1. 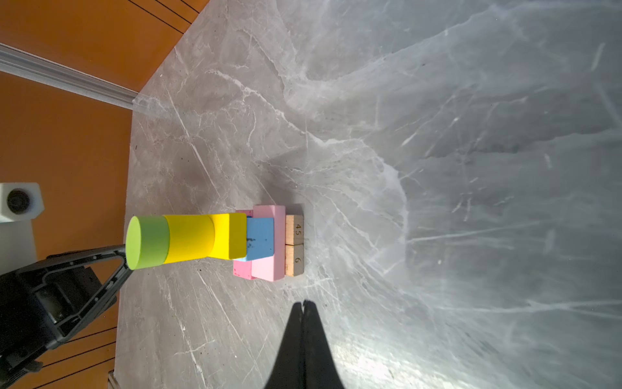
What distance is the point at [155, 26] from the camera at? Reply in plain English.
From the viewpoint of this photo, the point at [155, 26] is 46.4 cm away.
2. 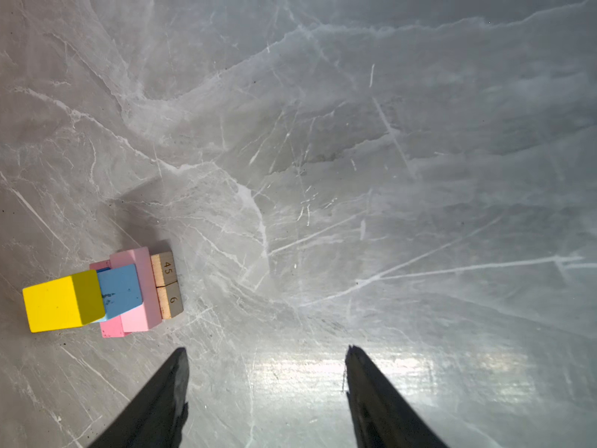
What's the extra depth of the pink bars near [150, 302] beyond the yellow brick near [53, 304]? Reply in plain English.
In this image, the pink bars near [150, 302] are behind the yellow brick near [53, 304] by roughly 4.3 cm.
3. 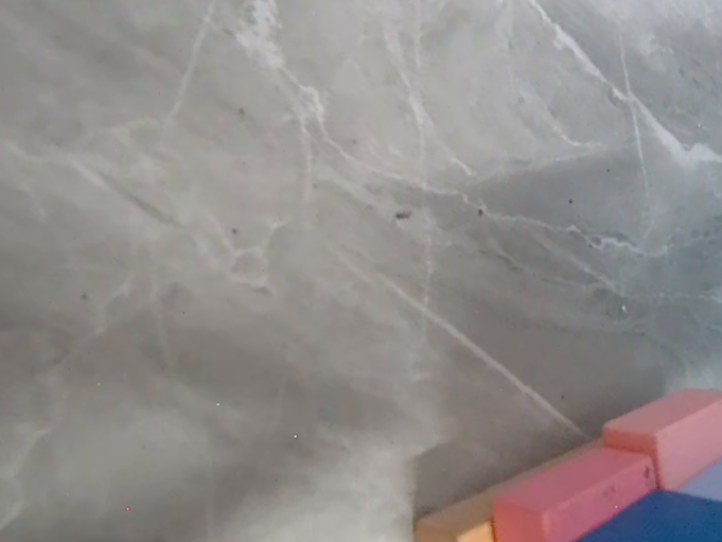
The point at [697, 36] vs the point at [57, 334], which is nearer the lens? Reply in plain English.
Comparing the point at [697, 36] with the point at [57, 334], the nearer to the camera is the point at [57, 334].
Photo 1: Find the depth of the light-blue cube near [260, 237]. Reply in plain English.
The scene depth at the light-blue cube near [260, 237] is 17.3 cm.
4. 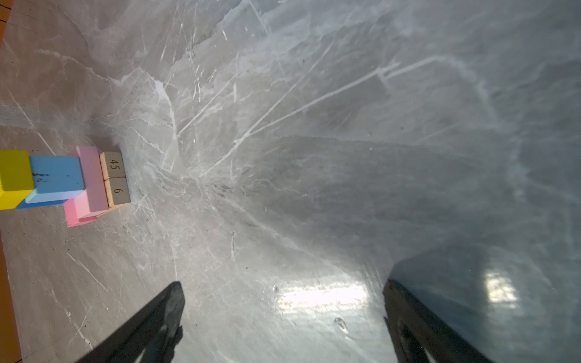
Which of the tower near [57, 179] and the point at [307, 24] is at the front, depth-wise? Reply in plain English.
Comparing the tower near [57, 179] with the point at [307, 24], the nearer to the camera is the point at [307, 24].
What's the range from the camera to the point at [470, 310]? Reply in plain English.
From where the picture was taken, the point at [470, 310] is about 8.3 cm away.
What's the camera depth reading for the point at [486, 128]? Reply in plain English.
The range from the camera to the point at [486, 128] is 7.8 cm.
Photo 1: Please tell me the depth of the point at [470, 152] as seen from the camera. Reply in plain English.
The estimated depth of the point at [470, 152] from the camera is 12.9 cm.
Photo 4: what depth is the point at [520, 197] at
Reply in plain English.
The scene depth at the point at [520, 197] is 7.5 cm.
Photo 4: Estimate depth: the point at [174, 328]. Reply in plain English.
The point at [174, 328] appears at a camera distance of 8.8 cm.
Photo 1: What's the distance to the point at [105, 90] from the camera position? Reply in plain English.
The estimated depth of the point at [105, 90] from the camera is 62.8 cm.
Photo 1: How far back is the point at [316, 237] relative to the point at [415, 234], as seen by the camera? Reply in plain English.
Relative to the camera, the point at [316, 237] is deeper than the point at [415, 234] by 4.9 cm.
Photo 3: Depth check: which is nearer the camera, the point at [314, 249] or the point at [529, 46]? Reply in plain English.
Of the point at [314, 249] and the point at [529, 46], nearest the camera position is the point at [314, 249].
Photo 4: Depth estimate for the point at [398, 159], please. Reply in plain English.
From the lens, the point at [398, 159] is about 9.2 cm away.
